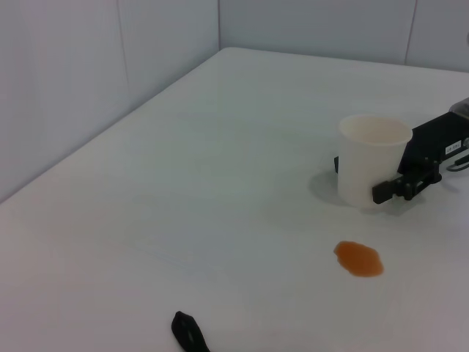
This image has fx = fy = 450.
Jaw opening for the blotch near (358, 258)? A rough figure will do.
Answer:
4 centimeters
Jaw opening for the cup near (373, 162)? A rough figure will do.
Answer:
6 centimeters
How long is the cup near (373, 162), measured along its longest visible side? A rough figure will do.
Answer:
9 centimeters
